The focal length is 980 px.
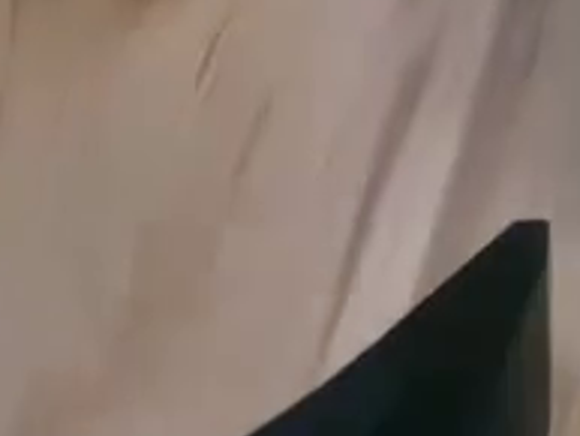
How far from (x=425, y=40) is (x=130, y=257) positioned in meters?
0.061

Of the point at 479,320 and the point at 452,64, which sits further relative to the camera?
the point at 452,64

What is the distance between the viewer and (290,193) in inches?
6.73

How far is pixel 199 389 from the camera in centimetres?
16.9

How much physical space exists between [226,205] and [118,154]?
0.071ft

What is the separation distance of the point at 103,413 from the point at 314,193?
0.154 feet

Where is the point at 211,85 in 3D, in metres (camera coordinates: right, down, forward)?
(-0.013, -0.023, 0.179)

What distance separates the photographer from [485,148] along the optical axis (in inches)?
6.40

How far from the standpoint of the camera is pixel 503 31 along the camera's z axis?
0.165 meters

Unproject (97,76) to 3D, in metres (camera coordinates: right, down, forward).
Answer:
(-0.032, -0.025, 0.186)

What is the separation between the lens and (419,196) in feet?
0.539

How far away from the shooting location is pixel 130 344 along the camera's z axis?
174mm

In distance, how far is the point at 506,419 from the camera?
70 mm

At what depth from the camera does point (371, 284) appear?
16.4 cm

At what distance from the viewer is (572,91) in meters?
0.160

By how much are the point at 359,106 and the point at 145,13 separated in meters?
0.044

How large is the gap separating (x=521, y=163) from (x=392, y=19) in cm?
3.5

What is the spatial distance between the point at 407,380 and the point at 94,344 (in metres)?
0.112

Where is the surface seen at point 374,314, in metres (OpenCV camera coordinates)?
(0.014, 0.015, 0.163)
